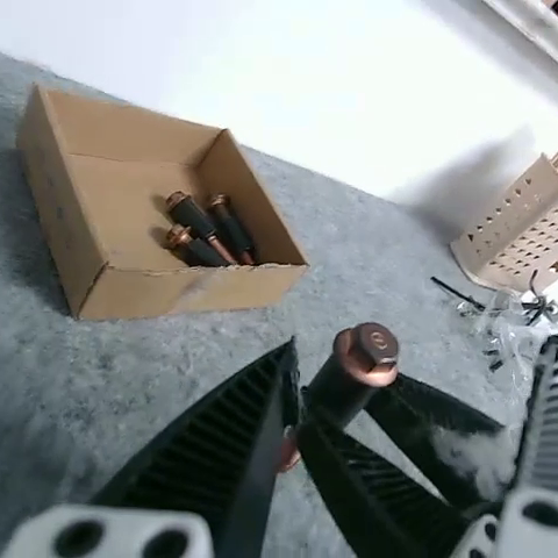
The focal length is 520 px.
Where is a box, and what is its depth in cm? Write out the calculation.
Pixel: (104, 163)
Opposite edges: (38, 206), (263, 187)
Size in the image = √((263 - 38)² + (206 - 187)²) = 226 px
Actual size ≈ 15.5 cm
Distance from the camera = focal length · actual size / size in the image = 520 · 15.5 / 226 = 35.7 cm
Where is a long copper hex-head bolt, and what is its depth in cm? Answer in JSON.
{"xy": [184, 212], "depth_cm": 38.4}
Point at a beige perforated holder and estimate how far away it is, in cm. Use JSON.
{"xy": [545, 226], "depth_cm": 61.0}
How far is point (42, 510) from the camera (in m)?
0.223
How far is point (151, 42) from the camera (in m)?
0.443
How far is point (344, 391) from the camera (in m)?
0.151
